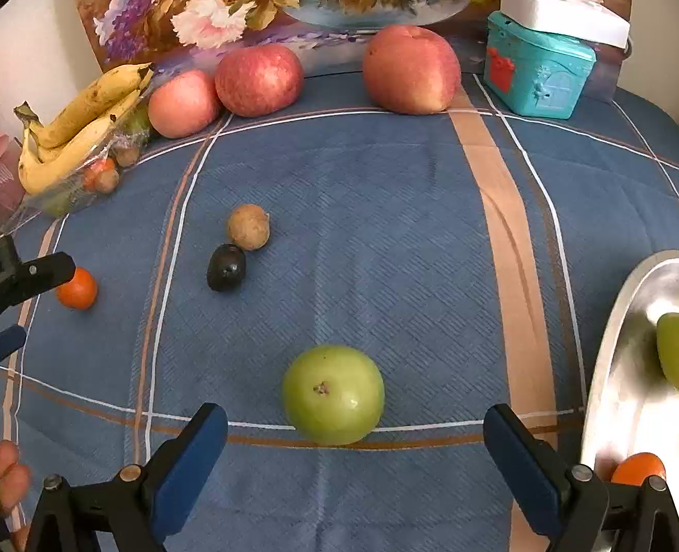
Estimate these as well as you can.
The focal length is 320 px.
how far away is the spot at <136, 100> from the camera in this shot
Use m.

Roughly 0.230 m.

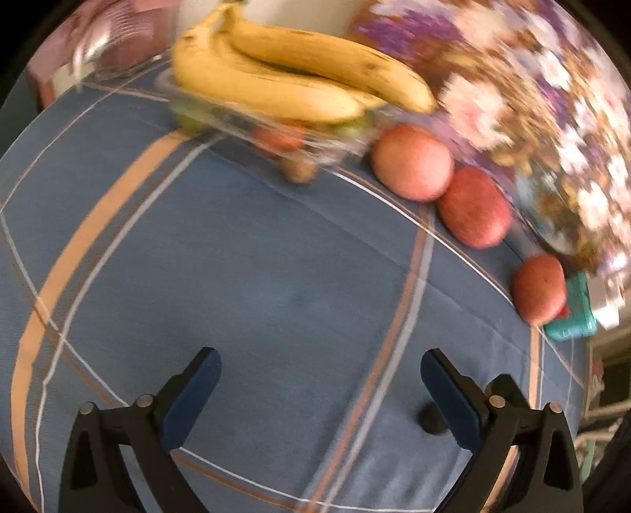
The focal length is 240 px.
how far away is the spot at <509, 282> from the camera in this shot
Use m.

Roughly 0.219 m.

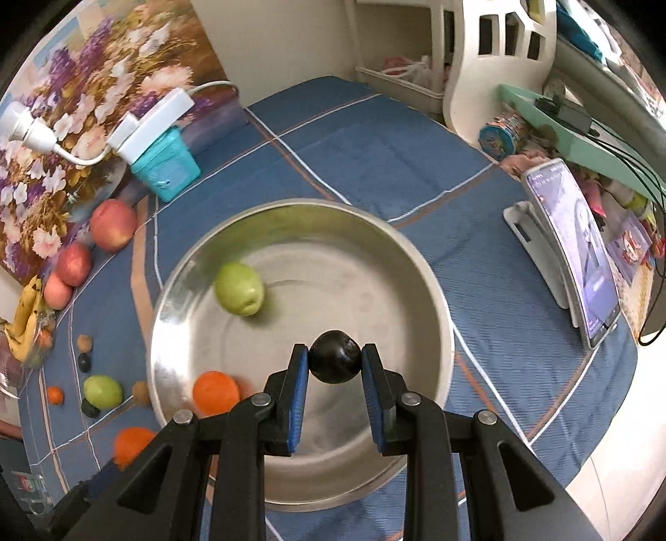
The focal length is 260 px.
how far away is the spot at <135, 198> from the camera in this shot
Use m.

Roughly 0.319 m.

